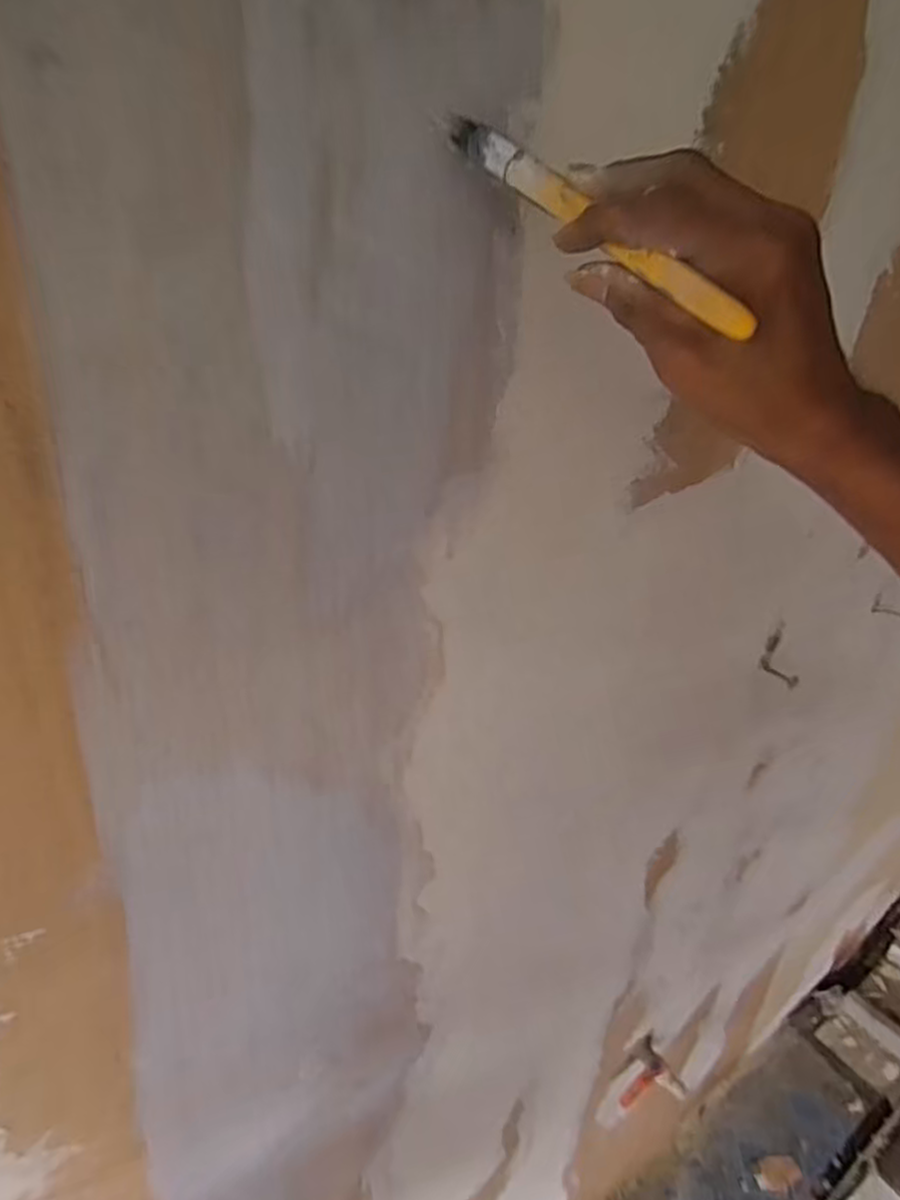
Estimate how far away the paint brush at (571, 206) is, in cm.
30.0
